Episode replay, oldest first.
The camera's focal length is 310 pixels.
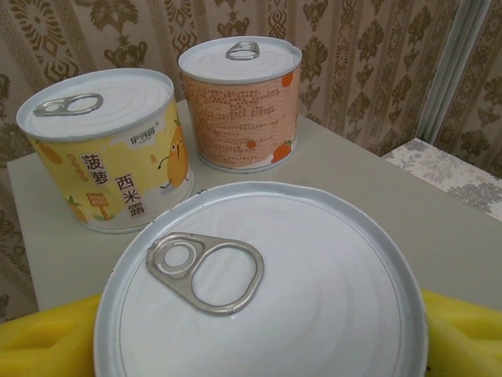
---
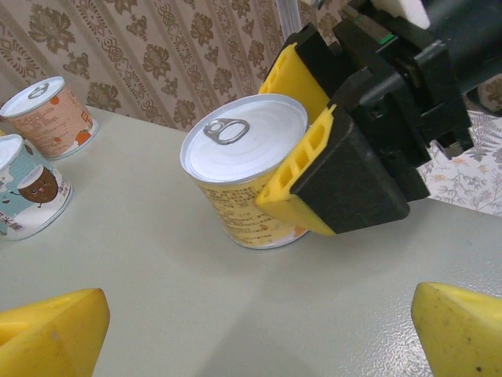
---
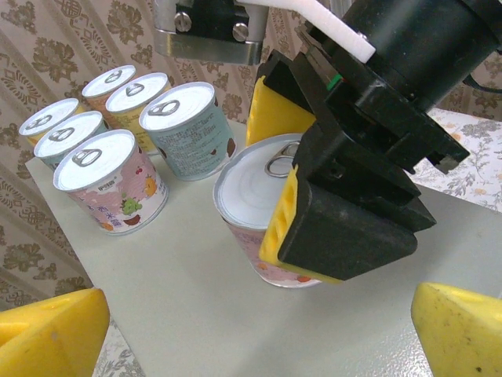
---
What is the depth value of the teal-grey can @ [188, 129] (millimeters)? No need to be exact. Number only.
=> 258
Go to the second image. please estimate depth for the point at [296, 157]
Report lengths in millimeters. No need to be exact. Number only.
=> 137
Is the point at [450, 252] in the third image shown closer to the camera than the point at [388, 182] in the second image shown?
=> No
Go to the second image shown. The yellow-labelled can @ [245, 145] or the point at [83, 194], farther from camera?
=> point at [83, 194]
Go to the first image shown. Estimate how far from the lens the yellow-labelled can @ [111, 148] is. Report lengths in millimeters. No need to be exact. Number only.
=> 133
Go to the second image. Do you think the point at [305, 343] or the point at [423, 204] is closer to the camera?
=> point at [305, 343]
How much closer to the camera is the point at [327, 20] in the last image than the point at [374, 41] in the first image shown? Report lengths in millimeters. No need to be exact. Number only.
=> 457
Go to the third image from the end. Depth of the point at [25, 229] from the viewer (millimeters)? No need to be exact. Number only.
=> 173
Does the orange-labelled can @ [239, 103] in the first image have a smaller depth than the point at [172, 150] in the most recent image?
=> Yes
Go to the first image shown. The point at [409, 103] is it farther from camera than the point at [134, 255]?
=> Yes
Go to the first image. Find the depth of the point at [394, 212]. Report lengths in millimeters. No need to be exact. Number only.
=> 170
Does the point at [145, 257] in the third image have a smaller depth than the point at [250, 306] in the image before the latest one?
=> No
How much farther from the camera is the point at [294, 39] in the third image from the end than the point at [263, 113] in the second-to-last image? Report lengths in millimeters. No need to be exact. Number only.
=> 283
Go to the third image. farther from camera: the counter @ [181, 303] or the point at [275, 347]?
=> counter @ [181, 303]
